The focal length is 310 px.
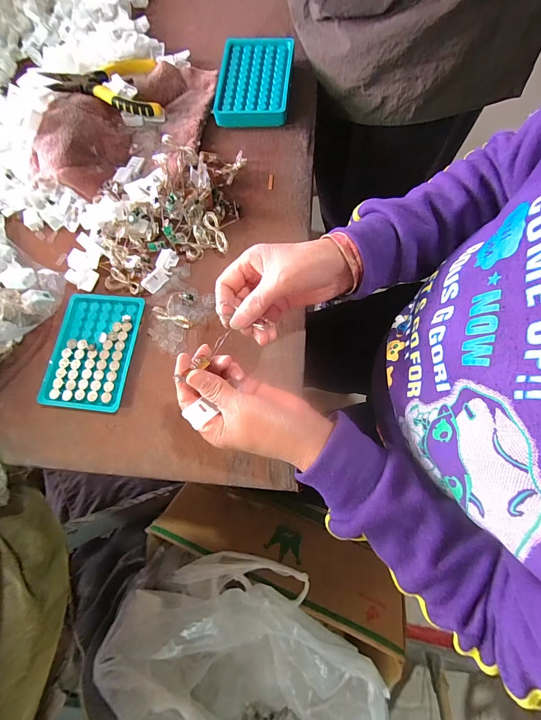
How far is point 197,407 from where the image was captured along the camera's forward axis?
0.265 meters

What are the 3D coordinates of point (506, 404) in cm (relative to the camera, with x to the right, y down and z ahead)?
(13.2, 2.4, 17.3)

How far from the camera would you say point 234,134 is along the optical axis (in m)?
0.417

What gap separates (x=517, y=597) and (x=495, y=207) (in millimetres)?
301

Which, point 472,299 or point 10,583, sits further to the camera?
point 10,583

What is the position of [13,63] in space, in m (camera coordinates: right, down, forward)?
(-0.422, -0.491, 0.507)

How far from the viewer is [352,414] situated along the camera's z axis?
542 mm

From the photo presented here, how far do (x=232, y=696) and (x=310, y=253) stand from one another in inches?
25.78

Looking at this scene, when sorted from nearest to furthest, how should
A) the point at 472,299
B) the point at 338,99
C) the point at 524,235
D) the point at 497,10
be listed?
the point at 524,235, the point at 472,299, the point at 497,10, the point at 338,99

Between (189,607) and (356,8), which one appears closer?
(356,8)

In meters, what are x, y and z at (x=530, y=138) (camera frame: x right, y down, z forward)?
(0.200, -0.171, 0.229)

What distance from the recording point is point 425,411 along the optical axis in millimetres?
257

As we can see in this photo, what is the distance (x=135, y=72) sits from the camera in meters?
0.435

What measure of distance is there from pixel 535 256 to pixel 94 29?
0.695 meters

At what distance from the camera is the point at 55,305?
0.369 m

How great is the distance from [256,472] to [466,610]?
0.187 metres

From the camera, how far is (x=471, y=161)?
11.18 inches

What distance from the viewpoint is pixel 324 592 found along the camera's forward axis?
19.50 inches

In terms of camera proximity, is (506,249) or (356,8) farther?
(356,8)

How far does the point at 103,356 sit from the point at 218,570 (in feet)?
1.124

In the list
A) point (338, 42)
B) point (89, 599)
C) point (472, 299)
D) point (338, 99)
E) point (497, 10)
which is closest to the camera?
point (472, 299)

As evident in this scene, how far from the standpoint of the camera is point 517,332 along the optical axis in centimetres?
18.2

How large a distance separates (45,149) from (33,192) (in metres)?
0.061
